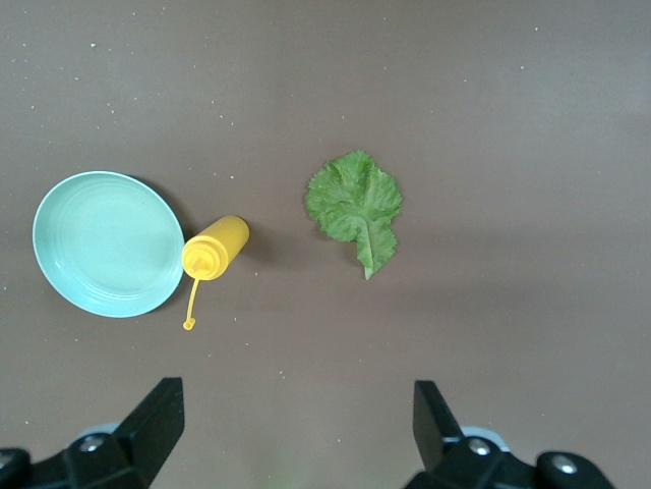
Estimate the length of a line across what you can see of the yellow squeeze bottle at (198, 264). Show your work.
Physical span ≈ 4.1 cm
Edges: (182, 254), (217, 276)
Apparent span = √((217 − 182)² + (276 − 254)²) = 41 px
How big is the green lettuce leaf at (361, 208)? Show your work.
Physical span ≈ 14.3 cm
Edges: (323, 167), (395, 245)
Apparent span = √((395 − 323)² + (245 − 167)²) = 106 px
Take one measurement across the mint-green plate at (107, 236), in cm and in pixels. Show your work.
Physical span ≈ 19.7 cm
Edges: (108, 172), (108, 316)
Apparent span = 316 − 172 = 144 px
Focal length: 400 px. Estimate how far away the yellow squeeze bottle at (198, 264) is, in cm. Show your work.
Distance from the camera = focal length × physical span ÷ apparent span = 400 × 4.1 ÷ 41 = 40.0 cm
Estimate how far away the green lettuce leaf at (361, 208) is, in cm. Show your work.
Distance from the camera = focal length × physical span ÷ apparent span = 400 × 14.3 ÷ 106 = 54.0 cm
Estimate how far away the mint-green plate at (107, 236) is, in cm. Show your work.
Distance from the camera = focal length × physical span ÷ apparent span = 400 × 19.7 ÷ 144 = 54.7 cm
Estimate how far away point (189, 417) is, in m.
0.609
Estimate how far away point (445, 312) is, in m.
0.571
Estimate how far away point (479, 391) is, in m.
0.605
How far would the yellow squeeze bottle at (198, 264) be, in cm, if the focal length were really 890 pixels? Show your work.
Distance from the camera = focal length × physical span ÷ apparent span = 890 × 4.1 ÷ 41 = 89.0 cm
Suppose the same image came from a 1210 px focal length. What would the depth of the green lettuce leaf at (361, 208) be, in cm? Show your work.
Distance from the camera = focal length × physical span ÷ apparent span = 1210 × 14.3 ÷ 106 = 163.2 cm
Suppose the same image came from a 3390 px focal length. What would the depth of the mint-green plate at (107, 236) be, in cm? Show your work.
Distance from the camera = focal length × physical span ÷ apparent span = 3390 × 19.7 ÷ 144 = 463.8 cm
